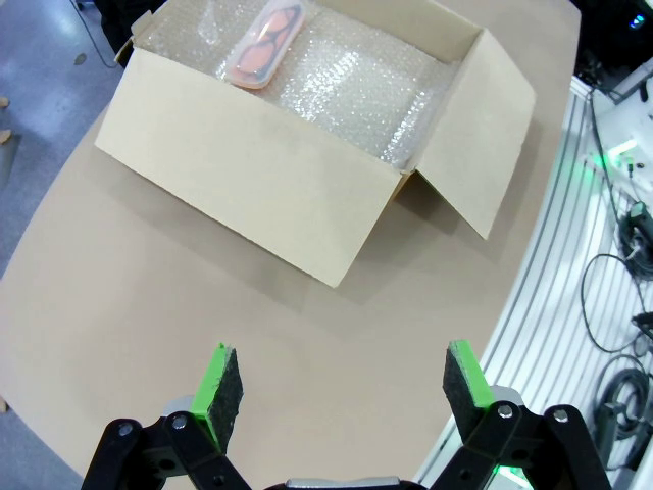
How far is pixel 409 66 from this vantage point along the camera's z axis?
464mm

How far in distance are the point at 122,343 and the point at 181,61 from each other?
1.181 ft

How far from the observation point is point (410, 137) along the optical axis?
429 mm

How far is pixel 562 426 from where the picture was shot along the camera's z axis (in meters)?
0.085

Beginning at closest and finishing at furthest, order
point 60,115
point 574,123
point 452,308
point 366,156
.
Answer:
point 366,156 < point 452,308 < point 574,123 < point 60,115

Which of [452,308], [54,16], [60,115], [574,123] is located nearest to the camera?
[452,308]

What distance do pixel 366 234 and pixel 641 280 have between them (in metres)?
0.709

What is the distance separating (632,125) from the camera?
1.872 feet

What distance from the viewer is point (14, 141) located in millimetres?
1335

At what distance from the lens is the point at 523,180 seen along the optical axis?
0.457 metres

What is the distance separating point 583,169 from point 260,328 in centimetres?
71.6

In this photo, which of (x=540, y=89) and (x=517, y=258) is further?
(x=540, y=89)

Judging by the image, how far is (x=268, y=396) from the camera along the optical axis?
1.247 ft

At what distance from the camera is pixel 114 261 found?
0.394 metres

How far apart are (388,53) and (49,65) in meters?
2.018

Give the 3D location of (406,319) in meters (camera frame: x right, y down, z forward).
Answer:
(0.091, 0.077, 0.408)

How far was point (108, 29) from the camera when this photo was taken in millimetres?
940

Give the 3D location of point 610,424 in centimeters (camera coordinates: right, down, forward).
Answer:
(52.3, 31.9, 47.9)

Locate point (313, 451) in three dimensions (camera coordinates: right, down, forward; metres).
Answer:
(-0.014, 0.224, 0.371)

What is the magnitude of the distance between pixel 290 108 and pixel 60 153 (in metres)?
1.505

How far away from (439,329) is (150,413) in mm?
349

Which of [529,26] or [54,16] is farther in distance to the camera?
[54,16]
